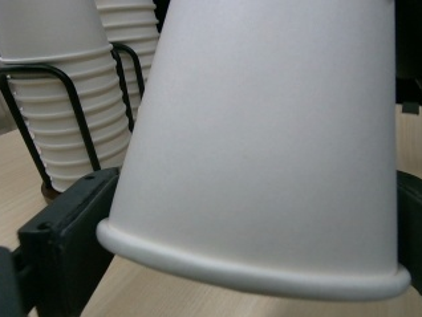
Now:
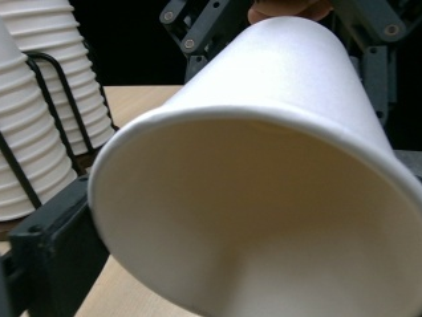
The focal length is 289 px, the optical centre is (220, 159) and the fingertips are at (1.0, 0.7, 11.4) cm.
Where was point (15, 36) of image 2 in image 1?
[106, 28]
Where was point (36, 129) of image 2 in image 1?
[111, 113]
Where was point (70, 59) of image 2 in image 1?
[147, 52]
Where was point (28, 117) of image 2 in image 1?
[106, 101]
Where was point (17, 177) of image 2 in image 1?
[89, 155]
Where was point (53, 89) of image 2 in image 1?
[129, 79]
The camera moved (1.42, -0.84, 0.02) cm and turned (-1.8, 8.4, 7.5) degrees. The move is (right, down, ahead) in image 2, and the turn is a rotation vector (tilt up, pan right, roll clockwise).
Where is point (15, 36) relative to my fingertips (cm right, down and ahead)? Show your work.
Match in image 1: (106, 28)
Lens distortion: small, but the parallax is too slight for a reliable depth
Estimated depth ≈ 25.4 cm
Right of the camera ≈ -18.3 cm
Down from the camera ≈ -11.0 cm
From the fingertips = (right, down, depth) - fingertips = (-18.3, -11.0, 25.4) - (1.0, 0.7, 11.4) = (-19.3, -11.7, 14.0) cm
Between the fingers? no
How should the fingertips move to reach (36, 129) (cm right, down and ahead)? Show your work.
Match in image 1: (111, 113)
Lens distortion: small
Corrected for the turn = (111, 113) rotated by (1.8, -8.4, -7.5) degrees = (53, 119)
Disparity in x = 53 - 36 = 17 px
Pixels from centre = 53 - 220 = -167 px
Depth = (focal length * move right - pixels from centre * move ahead) / disparity = (289 * 1.42 - (-167) * 0.02) / 17 = (410.38 - (-3.34)) / 17 = 413.72 / 17 = 24.3 cm
Right of the camera ≈ -15.6 cm
Down from the camera ≈ -2.6 cm
From the fingertips = (right, down, depth) - fingertips = (-15.6, -2.6, 24.3) - (1.0, 0.7, 11.4) = (-16.6, -3.3, 12.9) cm
Between the fingers? no
